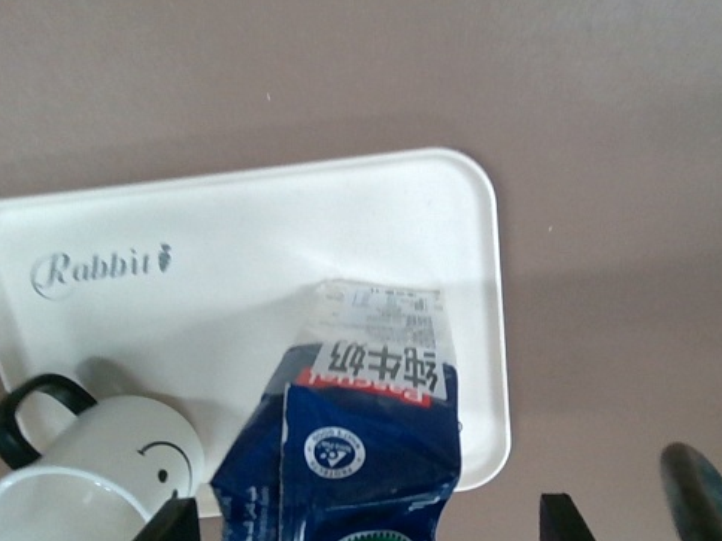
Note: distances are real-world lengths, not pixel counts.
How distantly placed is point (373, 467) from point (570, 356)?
0.221 metres

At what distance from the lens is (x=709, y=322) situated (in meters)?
0.341

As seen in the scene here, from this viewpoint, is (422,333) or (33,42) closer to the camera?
(422,333)

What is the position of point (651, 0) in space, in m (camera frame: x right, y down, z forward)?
(0.152, -0.141, 0.294)

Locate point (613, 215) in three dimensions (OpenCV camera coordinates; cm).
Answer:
(14.8, -3.2, 32.7)

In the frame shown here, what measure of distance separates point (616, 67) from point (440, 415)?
0.223m

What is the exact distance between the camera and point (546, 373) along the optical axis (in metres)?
0.358

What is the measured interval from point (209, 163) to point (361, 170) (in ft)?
0.282

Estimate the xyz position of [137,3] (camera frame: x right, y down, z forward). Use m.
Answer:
(-0.115, -0.138, 0.314)

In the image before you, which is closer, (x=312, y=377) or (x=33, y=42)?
(x=312, y=377)

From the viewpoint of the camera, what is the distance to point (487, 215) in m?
0.325

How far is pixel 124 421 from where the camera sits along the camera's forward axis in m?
0.336

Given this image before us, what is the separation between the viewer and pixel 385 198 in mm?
326

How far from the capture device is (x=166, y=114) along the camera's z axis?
0.328 meters

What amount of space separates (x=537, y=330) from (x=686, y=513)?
0.253 metres

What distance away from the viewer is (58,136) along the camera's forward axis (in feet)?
1.100

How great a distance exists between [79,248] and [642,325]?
341 mm

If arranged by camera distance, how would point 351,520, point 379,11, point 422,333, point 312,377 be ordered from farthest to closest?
1. point 379,11
2. point 422,333
3. point 312,377
4. point 351,520

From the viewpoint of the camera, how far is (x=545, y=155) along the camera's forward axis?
1.051 feet

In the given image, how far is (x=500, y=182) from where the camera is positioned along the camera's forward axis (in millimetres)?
326

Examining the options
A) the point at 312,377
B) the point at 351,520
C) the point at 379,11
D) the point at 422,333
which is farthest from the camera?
the point at 379,11

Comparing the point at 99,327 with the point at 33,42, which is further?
the point at 99,327

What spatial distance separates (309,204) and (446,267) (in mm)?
86
